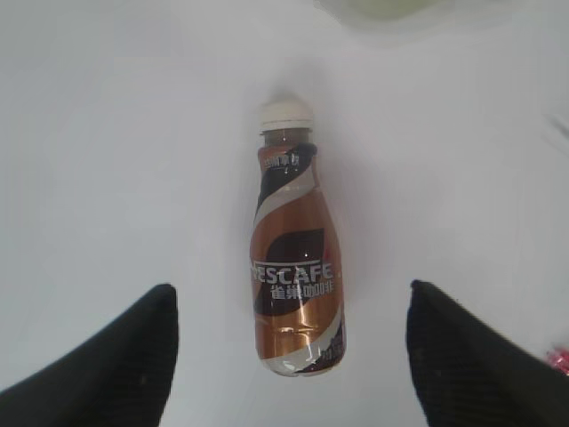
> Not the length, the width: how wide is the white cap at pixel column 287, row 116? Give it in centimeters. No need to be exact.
Approx. 2 centimetres.
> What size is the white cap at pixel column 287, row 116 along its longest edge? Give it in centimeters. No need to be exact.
Approx. 3 centimetres.
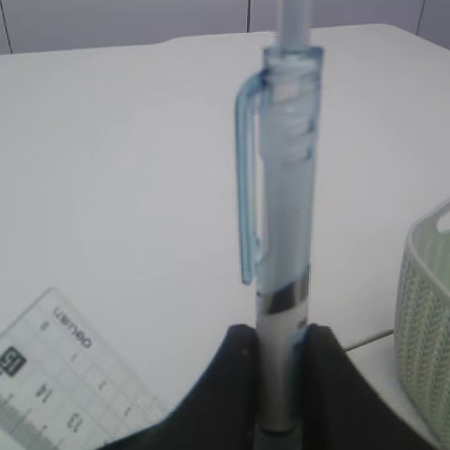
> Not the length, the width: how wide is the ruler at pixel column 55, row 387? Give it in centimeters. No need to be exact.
Approx. 4 centimetres.
